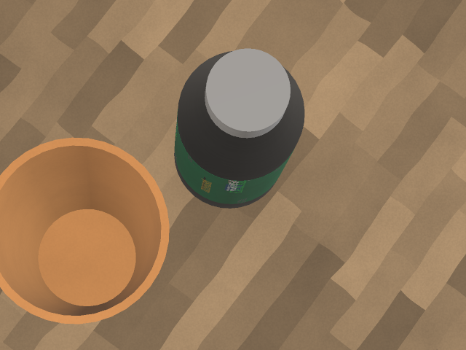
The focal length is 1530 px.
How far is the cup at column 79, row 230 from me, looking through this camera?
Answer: 66.6 cm.
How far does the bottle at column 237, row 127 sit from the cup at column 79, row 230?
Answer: 14.8 cm.
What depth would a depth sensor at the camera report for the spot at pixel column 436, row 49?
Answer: 69.0 cm.
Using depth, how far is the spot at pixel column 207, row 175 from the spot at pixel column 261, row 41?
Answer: 10.8 cm.
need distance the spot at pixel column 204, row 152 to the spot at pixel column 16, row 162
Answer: 7.0 cm.
